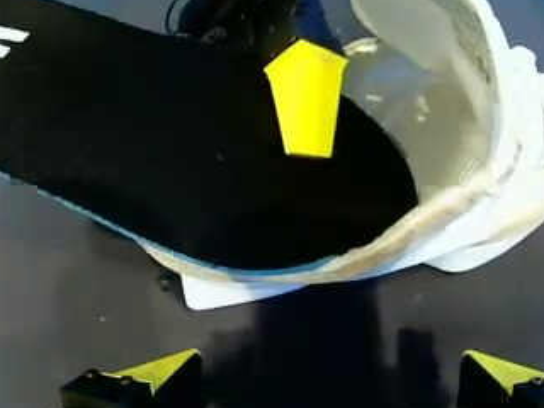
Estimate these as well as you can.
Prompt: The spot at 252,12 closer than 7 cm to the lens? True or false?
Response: false

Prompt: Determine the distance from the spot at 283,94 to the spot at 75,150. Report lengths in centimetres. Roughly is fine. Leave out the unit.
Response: 7

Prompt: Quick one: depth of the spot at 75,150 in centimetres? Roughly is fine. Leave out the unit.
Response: 8

